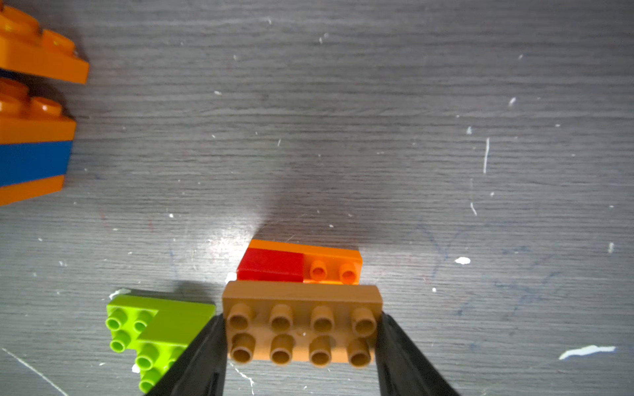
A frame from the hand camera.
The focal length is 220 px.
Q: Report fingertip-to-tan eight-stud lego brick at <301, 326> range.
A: 0.9 centimetres.
